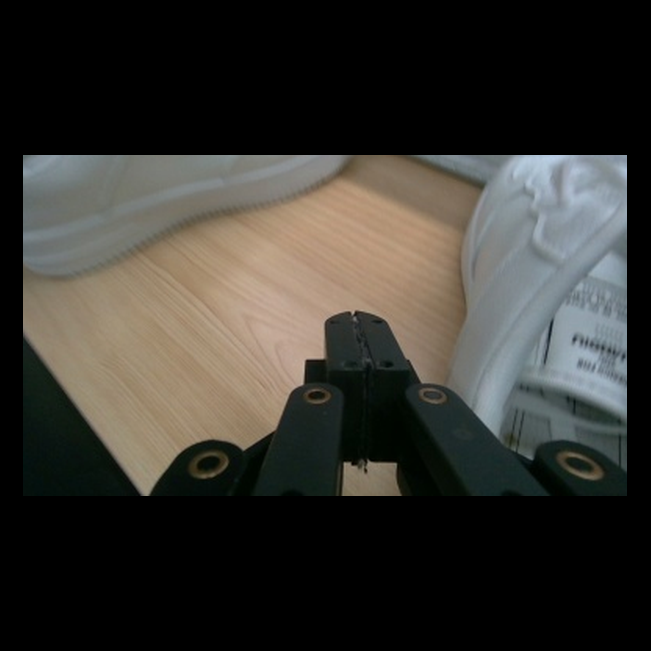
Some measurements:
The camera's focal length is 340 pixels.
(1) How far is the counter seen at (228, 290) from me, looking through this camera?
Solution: About 226 mm
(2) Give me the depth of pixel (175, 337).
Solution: About 209 mm
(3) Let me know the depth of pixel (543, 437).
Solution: About 168 mm
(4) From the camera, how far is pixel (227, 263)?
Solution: About 239 mm
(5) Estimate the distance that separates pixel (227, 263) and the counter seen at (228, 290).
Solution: About 24 mm
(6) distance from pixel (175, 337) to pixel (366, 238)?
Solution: About 145 mm
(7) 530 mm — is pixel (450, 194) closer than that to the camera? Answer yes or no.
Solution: Yes
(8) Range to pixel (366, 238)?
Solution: About 245 mm
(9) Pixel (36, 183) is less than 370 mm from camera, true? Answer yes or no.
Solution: Yes
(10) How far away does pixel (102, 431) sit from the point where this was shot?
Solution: About 180 mm
